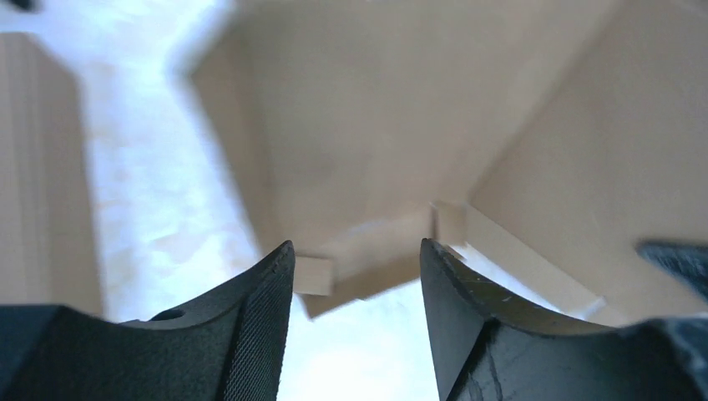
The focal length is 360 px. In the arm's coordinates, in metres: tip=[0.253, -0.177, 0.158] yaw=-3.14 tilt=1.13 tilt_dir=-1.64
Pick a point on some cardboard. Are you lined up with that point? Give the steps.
Cardboard: pixel (48, 262)
Spot straight below the gripper: (332, 268)
Offset right in the picture ~ -0.167 m
Offset up in the picture ~ -0.003 m
Picture right, in the arm's axes = (cos(yaw), sin(yaw)) = (cos(-3.14), sin(-3.14)) = (-1.000, -0.002)
Picture up, in the arm's axes = (-sin(yaw), cos(yaw)) = (0.002, -1.000)
Move = offset right * picture right + offset up * picture up = -0.167 * (-1.000, -0.002) + (-0.003) * (0.002, -1.000) = (0.167, 0.003) m
Target = tip + move = (0.253, -0.177) + (0.167, 0.003) = (0.420, -0.174) m
Length of the move = sqrt(0.167**2 + 0.003**2) = 0.167 m
Lined up (within 0.02 m)? 0.167 >= 0.02, so no
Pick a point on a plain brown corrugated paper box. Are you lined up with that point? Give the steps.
Plain brown corrugated paper box: pixel (375, 98)
Spot straight below the gripper: (332, 268)
Offset right in the picture ~ 0.007 m
Offset up in the picture ~ 0.071 m
Picture right, in the arm's axes = (cos(yaw), sin(yaw)) = (cos(-3.14), sin(-3.14)) = (-1.000, -0.002)
Picture up, in the arm's axes = (-sin(yaw), cos(yaw)) = (0.002, -1.000)
Move = offset right * picture right + offset up * picture up = 0.007 * (-1.000, -0.002) + 0.071 * (0.002, -1.000) = (-0.007, -0.071) m
Target = tip + move = (0.253, -0.177) + (-0.007, -0.071) = (0.246, -0.248) m
Length of the move = sqrt((-0.007)**2 + (-0.071)**2) = 0.071 m
Lined up (within 0.02 m)? 0.071 >= 0.02, so no
